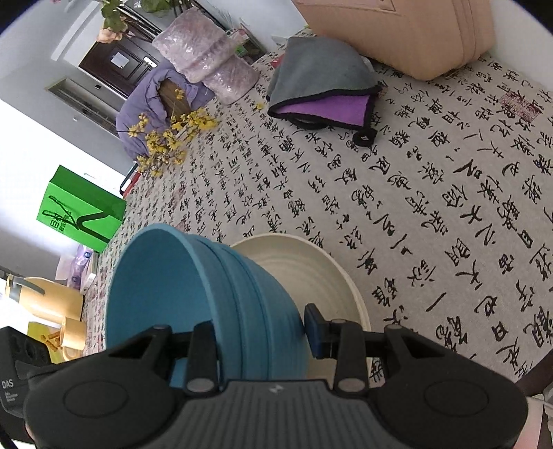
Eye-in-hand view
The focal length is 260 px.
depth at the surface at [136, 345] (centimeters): 7.6
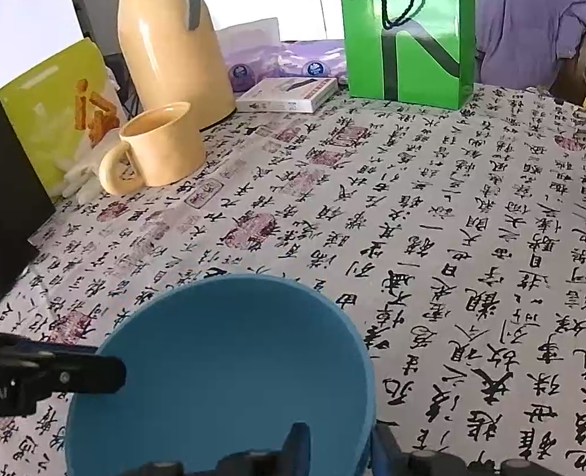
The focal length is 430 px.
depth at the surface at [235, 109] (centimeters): 65.4
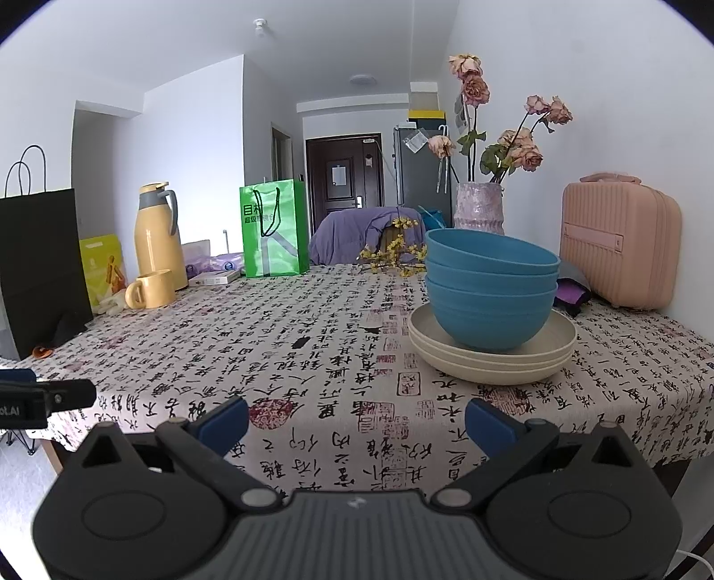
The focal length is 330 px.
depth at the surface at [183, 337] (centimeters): 46.9
